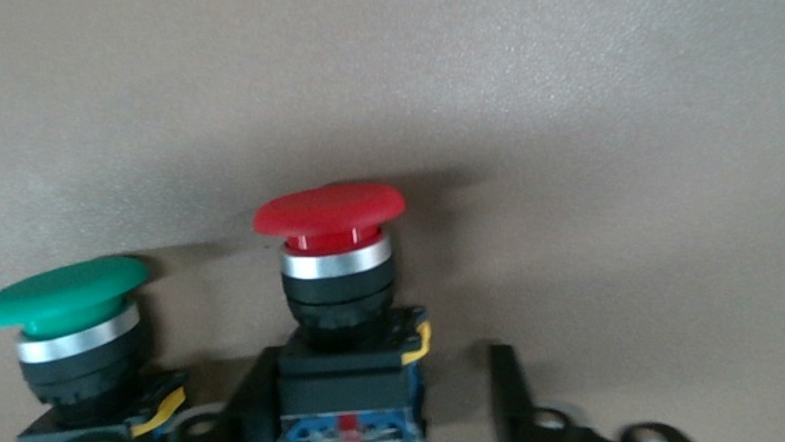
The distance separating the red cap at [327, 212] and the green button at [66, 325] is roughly 3 in.
